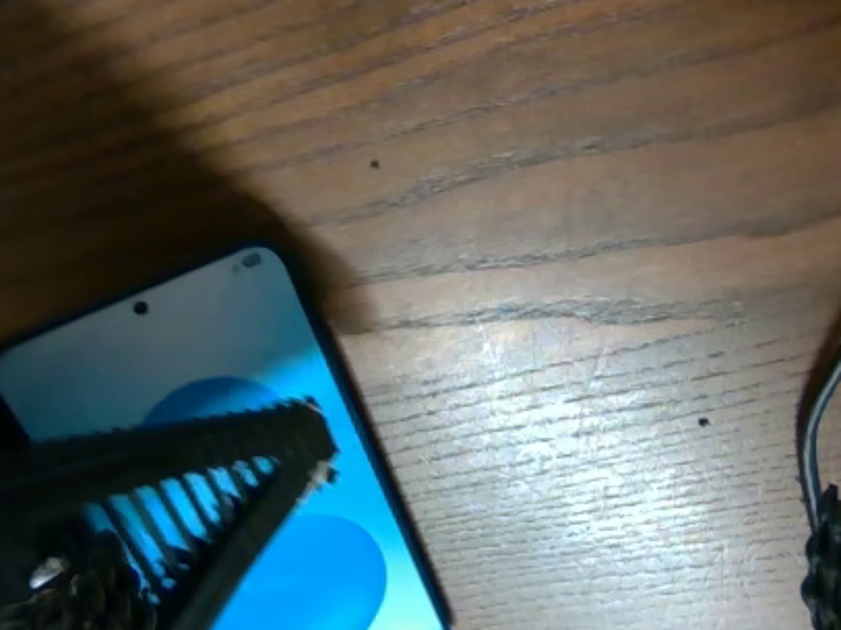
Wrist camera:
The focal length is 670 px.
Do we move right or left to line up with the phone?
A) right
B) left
B

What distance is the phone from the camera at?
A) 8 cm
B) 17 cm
B

